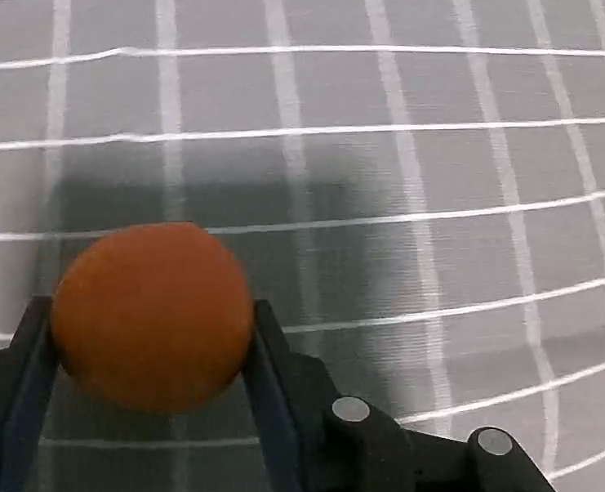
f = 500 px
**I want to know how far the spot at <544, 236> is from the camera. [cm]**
17.7 cm.

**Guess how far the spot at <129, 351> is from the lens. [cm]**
9.1 cm.

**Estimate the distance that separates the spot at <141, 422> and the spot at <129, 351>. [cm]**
5.9 cm.

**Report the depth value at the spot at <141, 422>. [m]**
0.138 m.

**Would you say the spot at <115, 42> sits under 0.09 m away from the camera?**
No.

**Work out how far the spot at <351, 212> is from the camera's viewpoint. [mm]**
168 mm.

